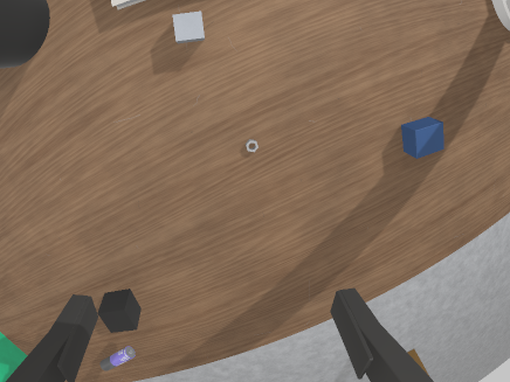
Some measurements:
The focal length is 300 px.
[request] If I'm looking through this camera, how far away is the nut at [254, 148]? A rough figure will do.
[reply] approx. 25 centimeters
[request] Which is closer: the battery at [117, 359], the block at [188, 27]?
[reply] the block
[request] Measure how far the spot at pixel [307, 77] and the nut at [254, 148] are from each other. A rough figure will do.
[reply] approx. 8 centimeters
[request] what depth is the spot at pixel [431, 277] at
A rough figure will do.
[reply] approx. 140 centimeters
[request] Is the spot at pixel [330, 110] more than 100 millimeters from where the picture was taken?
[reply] yes
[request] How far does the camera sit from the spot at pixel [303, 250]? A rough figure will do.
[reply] approx. 31 centimeters
